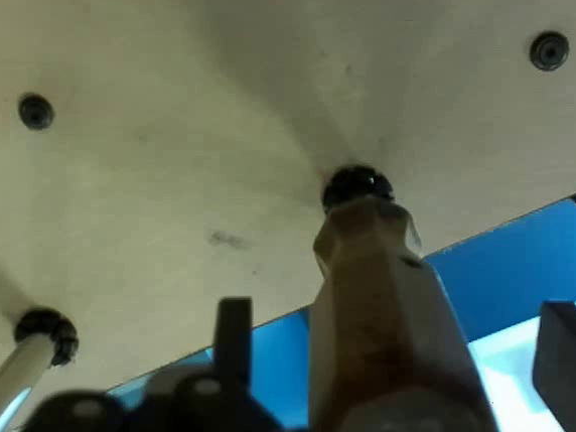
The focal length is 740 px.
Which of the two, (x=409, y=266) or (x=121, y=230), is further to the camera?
(x=121, y=230)

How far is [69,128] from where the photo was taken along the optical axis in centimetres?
29.3

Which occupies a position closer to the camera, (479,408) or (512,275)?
(479,408)

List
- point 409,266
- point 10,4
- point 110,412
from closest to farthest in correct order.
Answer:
point 110,412 < point 409,266 < point 10,4

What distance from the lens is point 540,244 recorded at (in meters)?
3.956

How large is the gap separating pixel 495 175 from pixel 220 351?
0.191 metres

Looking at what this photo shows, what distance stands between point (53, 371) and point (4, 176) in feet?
0.298

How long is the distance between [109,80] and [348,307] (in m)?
0.168

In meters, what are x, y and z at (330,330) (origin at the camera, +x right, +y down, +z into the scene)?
(0.009, 0.025, 0.158)

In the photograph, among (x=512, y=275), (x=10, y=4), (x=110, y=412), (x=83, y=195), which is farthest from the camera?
(x=512, y=275)

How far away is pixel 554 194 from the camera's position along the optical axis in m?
0.298

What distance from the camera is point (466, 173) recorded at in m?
0.295

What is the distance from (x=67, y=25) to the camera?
282mm

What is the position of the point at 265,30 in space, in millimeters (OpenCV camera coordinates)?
(-9, -69, 282)

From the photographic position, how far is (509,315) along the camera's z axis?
406.0cm

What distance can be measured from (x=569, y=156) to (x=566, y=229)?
12.736 feet

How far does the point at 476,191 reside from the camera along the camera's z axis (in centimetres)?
29.8

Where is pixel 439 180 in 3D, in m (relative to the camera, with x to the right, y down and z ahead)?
(0.060, -0.014, 0.296)

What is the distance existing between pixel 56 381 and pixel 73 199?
3.44 inches

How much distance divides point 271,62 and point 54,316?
0.143m

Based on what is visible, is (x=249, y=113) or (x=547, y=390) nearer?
(x=547, y=390)

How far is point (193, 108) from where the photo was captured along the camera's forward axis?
0.290 meters

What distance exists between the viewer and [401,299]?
0.161 metres
